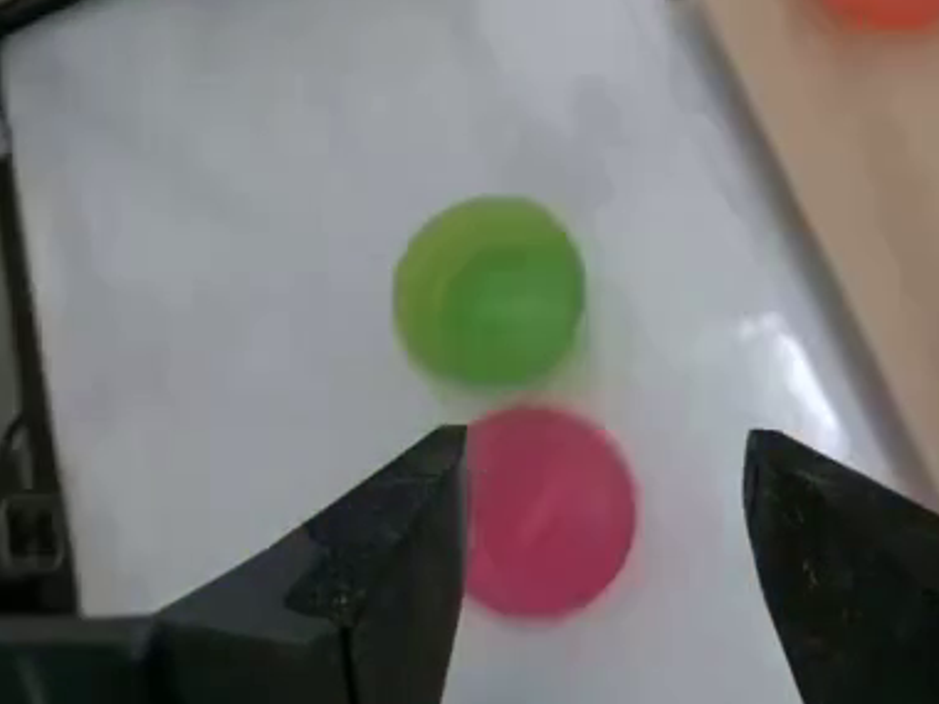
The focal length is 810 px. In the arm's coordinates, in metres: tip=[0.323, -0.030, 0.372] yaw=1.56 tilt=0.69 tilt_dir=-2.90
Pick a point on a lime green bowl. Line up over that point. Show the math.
Lime green bowl: at (490, 275)
Going straight down, the gripper lands at: (679, 549)
Error right in the image ~ -0.111 m
Error up in the image ~ 0.169 m
Image right, in the arm's axes = (cos(yaw), sin(yaw)) = (cos(1.56), sin(1.56)) = (0.011, 1.000)
Image up, in the arm's axes = (-sin(yaw), cos(yaw)) = (-1.000, 0.011)
Move = error right * image right + error up * image up = -0.111 * (0.011, 1.000) + 0.169 * (-1.000, 0.011) = (-0.170, -0.109) m
Goal = tip + move = (0.323, -0.030) + (-0.170, -0.109) = (0.153, -0.139) m
Distance to move = sqrt((-0.170)**2 + (-0.109)**2) = 0.202 m
Lined up before the move (within 0.02 m)? 0.202 >= 0.02, so no
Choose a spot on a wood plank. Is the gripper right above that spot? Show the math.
Wood plank: at (935, 132)
Going straight down, the gripper lands at: (679, 549)
Error right in the image ~ 0.152 m
Error up in the image ~ 0.220 m
Image right, in the arm's axes = (cos(yaw), sin(yaw)) = (cos(1.56), sin(1.56)) = (0.011, 1.000)
Image up, in the arm's axes = (-sin(yaw), cos(yaw)) = (-1.000, 0.011)
Move = error right * image right + error up * image up = 0.152 * (0.011, 1.000) + 0.220 * (-1.000, 0.011) = (-0.218, 0.154) m
Goal = tip + move = (0.323, -0.030) + (-0.218, 0.154) = (0.105, 0.124) m
Distance to move = sqrt((-0.218)**2 + 0.154**2) = 0.267 m
Lined up (within 0.02 m)? 0.267 >= 0.02, so no
